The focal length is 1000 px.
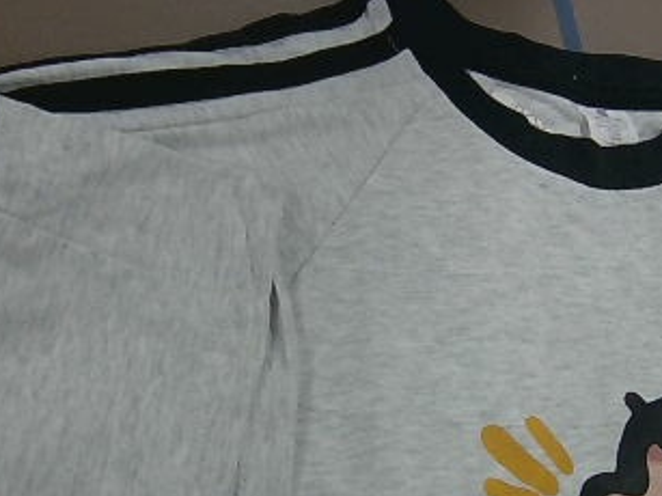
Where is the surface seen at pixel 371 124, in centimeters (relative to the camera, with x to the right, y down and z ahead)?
(1.6, -4.6, 38.3)

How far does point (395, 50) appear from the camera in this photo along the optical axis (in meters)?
0.404

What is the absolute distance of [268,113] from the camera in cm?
36.8

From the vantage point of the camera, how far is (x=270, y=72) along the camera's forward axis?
1.235 feet

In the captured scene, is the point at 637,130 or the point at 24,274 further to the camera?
the point at 637,130

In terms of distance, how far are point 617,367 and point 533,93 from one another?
12.5 cm

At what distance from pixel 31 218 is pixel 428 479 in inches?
5.77

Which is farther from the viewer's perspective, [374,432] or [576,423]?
[576,423]

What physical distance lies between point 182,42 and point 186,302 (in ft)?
0.353

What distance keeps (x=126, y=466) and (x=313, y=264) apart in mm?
96

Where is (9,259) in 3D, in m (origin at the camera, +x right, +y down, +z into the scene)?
(-0.094, 0.004, 0.307)

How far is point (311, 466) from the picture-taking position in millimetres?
304

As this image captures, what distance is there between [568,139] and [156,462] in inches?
8.65

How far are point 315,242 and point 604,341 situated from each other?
0.116m

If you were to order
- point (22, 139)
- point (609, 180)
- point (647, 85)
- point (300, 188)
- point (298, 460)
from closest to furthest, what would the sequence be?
point (298, 460), point (22, 139), point (300, 188), point (609, 180), point (647, 85)

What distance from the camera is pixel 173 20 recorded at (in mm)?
378

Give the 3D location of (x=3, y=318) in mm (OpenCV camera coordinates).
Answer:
(-94, 21, 297)

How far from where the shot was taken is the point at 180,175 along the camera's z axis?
34.2 cm

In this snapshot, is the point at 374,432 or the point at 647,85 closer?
the point at 374,432

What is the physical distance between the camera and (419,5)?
1.369 feet

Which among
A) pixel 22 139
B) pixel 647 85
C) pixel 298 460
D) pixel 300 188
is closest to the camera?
pixel 298 460

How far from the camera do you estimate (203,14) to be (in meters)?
0.384

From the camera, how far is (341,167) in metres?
0.368
